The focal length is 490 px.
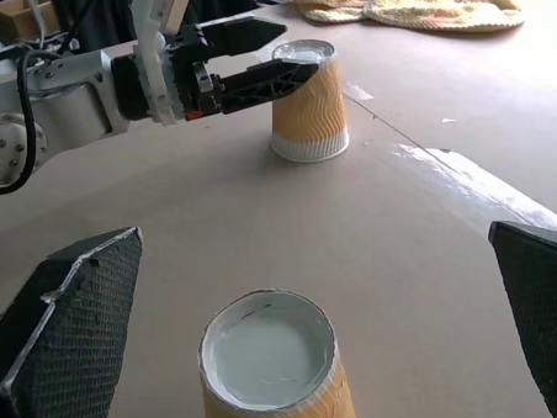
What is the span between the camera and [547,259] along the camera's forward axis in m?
0.082

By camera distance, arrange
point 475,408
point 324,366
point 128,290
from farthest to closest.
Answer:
point 475,408, point 324,366, point 128,290

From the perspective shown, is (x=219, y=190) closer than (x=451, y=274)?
No

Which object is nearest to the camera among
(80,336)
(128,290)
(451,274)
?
(80,336)

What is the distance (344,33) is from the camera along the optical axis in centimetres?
62.9

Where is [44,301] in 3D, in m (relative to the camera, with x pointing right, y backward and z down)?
(-0.033, -0.067, 0.013)

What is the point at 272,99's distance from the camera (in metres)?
0.350

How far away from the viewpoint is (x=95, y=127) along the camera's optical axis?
33.1cm

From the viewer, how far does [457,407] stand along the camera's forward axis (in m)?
0.240

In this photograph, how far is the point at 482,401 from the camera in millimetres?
241

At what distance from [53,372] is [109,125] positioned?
0.300 metres

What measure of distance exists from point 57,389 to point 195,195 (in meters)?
0.328

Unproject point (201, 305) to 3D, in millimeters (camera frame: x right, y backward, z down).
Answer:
(-48, -304, 61)

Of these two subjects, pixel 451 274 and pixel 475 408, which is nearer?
pixel 475 408

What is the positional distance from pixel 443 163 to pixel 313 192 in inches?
4.32

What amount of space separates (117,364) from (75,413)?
0.018m

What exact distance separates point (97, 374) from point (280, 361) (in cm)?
11.1

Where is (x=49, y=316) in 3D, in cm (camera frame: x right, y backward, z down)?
(-3.1, -6.5, 1.5)

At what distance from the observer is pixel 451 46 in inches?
22.32

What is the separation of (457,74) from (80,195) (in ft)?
1.298

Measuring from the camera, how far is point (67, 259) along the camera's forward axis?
0.253 ft

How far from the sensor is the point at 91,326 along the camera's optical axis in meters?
0.076

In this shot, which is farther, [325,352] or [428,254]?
[428,254]
